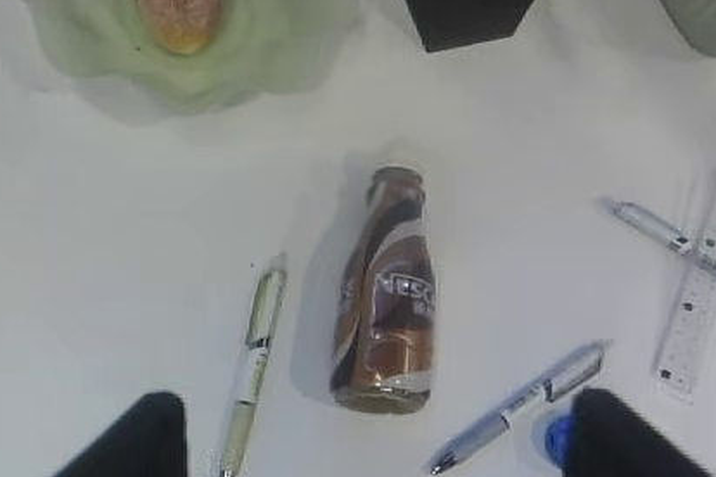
Is the white pen at pixel (581, 363) right of the gripper or left of it?
[A] left
[B] right
[B] right
The distance from the gripper fingertips to the bottle at pixel (386, 298) is what?
[A] 0.20 m
[B] 0.35 m
[B] 0.35 m
